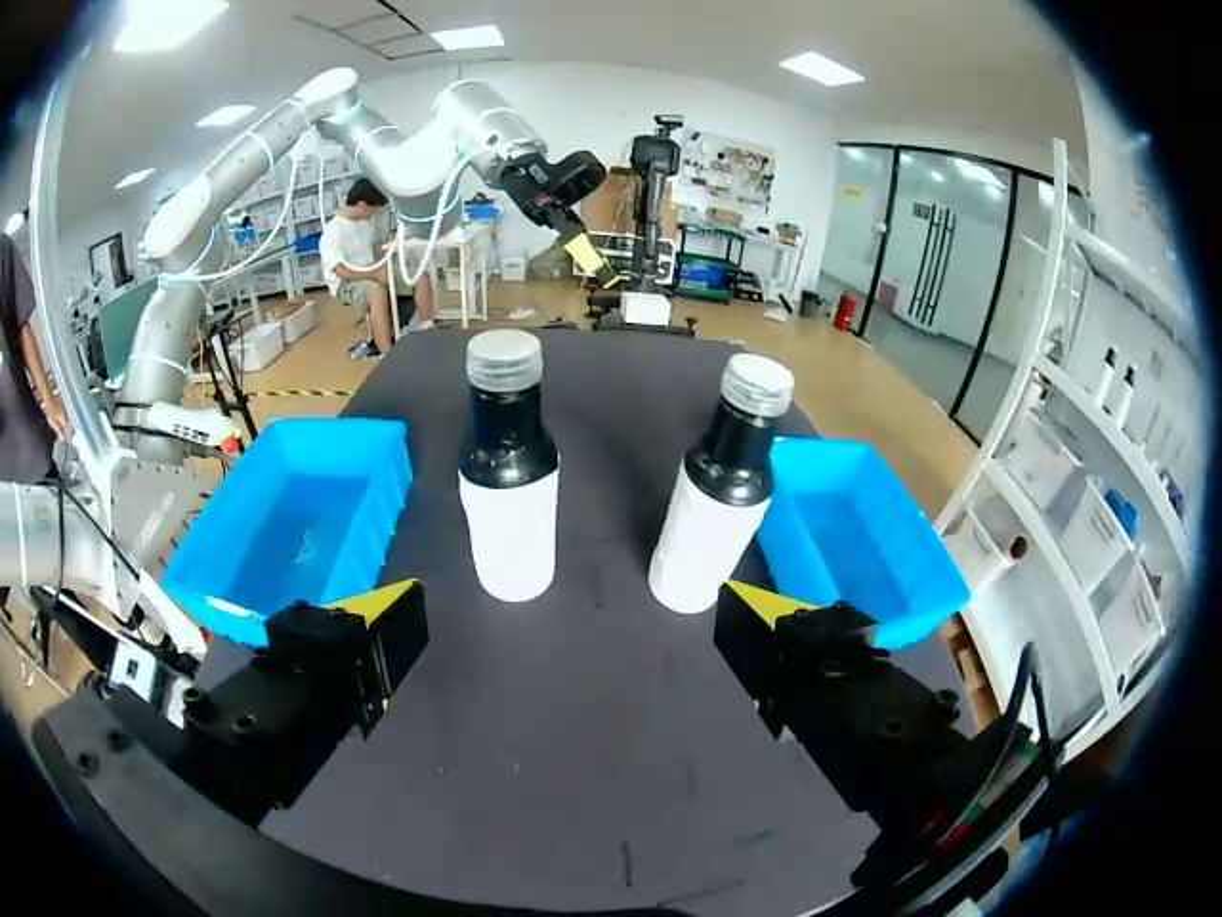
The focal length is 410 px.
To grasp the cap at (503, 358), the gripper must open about 38 mm.
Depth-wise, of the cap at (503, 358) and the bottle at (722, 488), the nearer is the cap.
